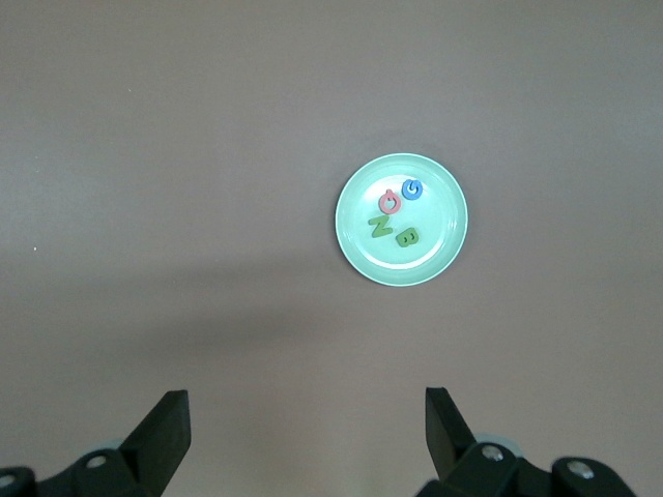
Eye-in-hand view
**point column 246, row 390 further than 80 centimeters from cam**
no

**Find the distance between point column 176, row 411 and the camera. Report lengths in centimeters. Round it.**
14

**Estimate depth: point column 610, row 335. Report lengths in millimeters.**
647

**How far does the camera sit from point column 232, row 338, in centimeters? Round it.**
63

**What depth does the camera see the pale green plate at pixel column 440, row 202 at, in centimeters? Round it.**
61

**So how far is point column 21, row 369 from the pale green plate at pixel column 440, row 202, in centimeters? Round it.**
71

